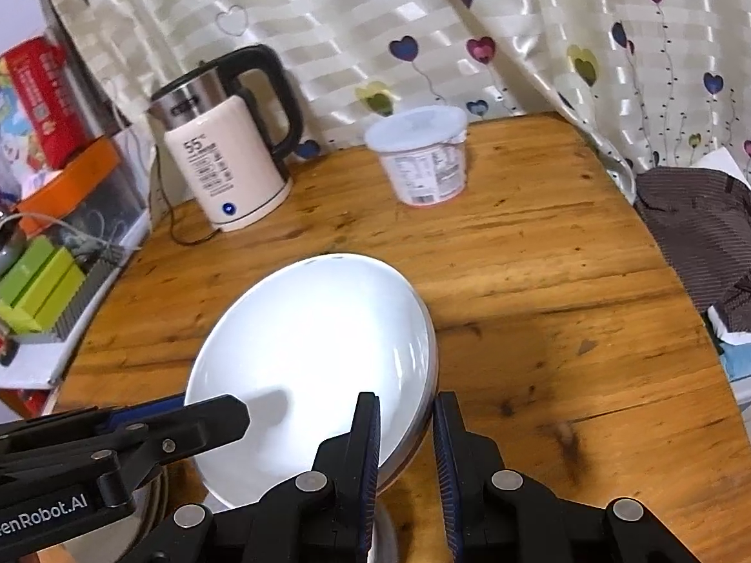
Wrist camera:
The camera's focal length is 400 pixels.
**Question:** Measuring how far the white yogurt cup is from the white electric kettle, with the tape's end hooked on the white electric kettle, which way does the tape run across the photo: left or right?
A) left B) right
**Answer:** B

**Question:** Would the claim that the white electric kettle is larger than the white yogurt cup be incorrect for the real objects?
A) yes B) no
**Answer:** B

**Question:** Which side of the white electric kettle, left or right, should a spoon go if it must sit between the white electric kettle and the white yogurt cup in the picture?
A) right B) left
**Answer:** A

